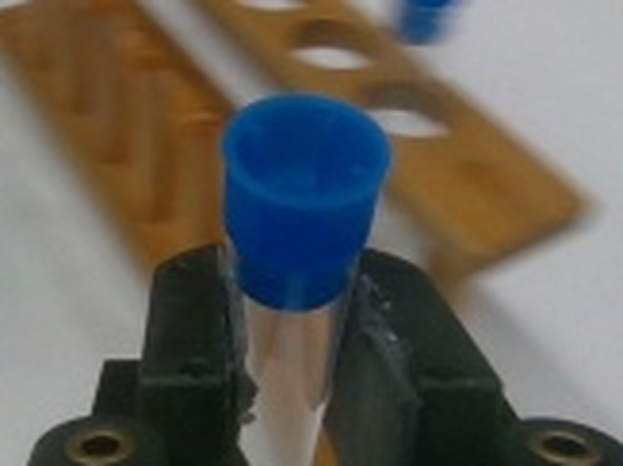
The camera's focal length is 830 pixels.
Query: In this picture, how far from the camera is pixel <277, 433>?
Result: It's about 8.8 cm away.
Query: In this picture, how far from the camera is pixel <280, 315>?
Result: It's about 7.6 cm away.
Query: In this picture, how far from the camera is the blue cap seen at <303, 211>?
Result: It's about 6.4 cm away.
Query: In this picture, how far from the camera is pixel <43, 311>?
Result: It's about 25.4 cm away.
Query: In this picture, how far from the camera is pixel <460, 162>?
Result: It's about 19.6 cm away.
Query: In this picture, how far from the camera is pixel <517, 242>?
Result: It's about 18.3 cm away.
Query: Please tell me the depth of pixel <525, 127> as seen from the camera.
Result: 35.3 cm.
